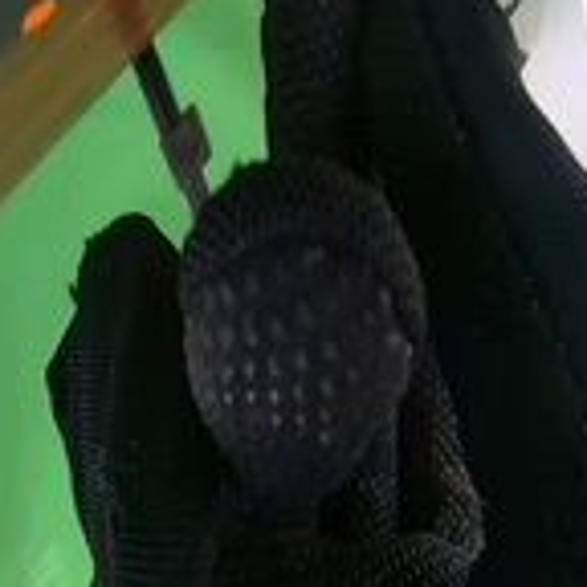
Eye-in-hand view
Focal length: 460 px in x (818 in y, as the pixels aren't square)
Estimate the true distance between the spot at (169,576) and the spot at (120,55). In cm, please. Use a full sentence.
The straight-line distance between the spot at (169,576) and the spot at (120,55) is 33.2 cm.
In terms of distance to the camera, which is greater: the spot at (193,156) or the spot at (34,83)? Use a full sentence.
Between the spot at (193,156) and the spot at (34,83), the greater distance from the camera belongs to the spot at (193,156).
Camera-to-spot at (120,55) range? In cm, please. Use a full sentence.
From where the picture was taken, the spot at (120,55) is about 35.4 cm away.
